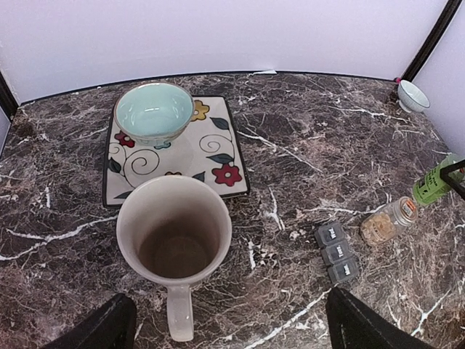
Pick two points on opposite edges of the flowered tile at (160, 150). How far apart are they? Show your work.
Real size ≈ 20.7 cm
Opposite edges: (106, 156), (237, 144)
Apparent size = √((237 − 106)² + (156 − 144)²) = 132 px
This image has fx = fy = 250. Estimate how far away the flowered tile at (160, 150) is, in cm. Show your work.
Distance from the camera = focal length × real size / apparent size = 250 × 20.7 / 132 = 39.2 cm
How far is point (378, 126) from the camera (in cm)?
50.9
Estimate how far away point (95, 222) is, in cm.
31.4
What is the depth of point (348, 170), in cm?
42.1
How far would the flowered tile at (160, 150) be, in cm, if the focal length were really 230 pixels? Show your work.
Distance from the camera = focal length × real size / apparent size = 230 × 20.7 / 132 = 36.1 cm
